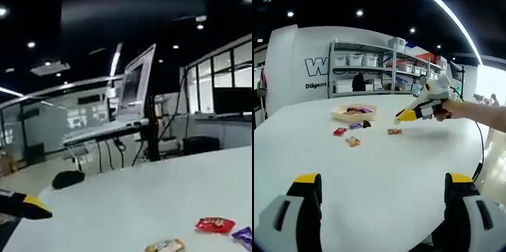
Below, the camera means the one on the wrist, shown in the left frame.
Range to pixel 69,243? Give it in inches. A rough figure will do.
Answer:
about 12in
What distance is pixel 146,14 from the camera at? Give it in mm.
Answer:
about 729mm
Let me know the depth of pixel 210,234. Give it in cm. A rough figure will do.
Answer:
about 24cm
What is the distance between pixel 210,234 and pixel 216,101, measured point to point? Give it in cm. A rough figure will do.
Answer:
about 264cm
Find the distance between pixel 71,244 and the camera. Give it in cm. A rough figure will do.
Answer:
about 29cm
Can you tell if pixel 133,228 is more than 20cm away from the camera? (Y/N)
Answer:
Y
